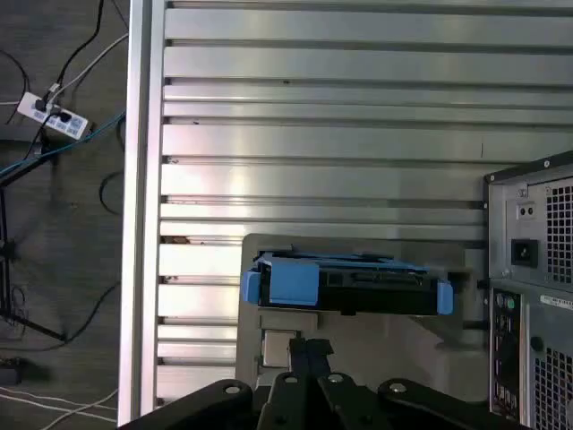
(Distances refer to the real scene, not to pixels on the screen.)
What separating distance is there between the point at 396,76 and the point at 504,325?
0.854ft

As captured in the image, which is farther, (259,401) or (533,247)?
(533,247)

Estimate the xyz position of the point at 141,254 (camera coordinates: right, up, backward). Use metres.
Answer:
(-0.145, -0.036, -0.358)

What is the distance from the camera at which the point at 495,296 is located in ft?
1.096

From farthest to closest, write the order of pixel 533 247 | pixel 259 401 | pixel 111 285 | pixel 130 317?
pixel 111 285, pixel 130 317, pixel 533 247, pixel 259 401

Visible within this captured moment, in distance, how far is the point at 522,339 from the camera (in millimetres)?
294

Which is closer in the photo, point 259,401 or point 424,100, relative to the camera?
point 259,401

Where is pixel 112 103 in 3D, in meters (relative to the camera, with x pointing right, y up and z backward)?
(-0.591, 0.397, -1.212)

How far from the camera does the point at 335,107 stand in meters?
0.360

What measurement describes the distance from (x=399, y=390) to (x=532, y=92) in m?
0.384

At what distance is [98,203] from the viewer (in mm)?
1196

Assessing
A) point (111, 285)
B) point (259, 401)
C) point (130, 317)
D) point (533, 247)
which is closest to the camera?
point (259, 401)

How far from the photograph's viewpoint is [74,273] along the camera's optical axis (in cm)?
118.8

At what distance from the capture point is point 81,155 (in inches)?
47.33

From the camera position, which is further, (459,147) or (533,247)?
(459,147)

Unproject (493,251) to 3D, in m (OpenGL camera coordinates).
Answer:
(0.204, -0.031, -0.344)

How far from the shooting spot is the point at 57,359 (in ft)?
3.865

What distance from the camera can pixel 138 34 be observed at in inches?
14.10

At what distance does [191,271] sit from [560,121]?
1.330ft

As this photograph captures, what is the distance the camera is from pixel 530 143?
1.178 feet

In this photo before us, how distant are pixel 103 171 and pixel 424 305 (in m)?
1.238

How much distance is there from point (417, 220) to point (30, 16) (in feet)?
4.969

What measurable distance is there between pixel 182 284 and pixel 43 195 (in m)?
1.114
